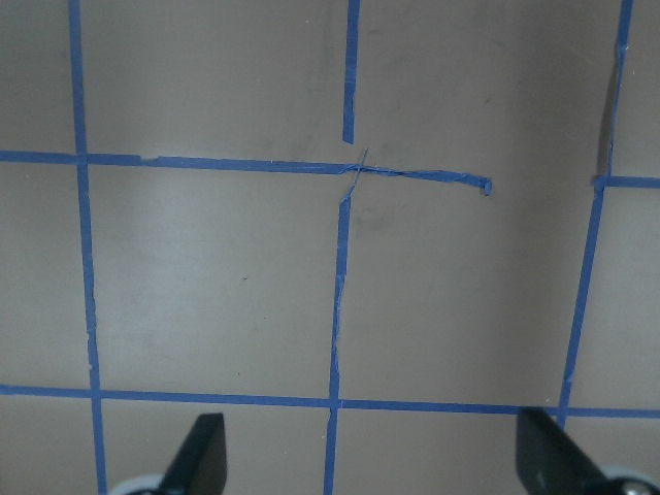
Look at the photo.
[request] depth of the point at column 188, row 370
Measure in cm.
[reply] The depth is 49.0 cm.
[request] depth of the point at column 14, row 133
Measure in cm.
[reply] The depth is 43.7 cm.
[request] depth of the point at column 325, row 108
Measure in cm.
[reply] The depth is 43.4 cm.
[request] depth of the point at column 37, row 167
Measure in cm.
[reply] The depth is 44.4 cm.
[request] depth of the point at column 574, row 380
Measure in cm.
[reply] The depth is 49.3 cm.
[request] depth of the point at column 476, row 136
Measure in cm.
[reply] The depth is 44.0 cm.
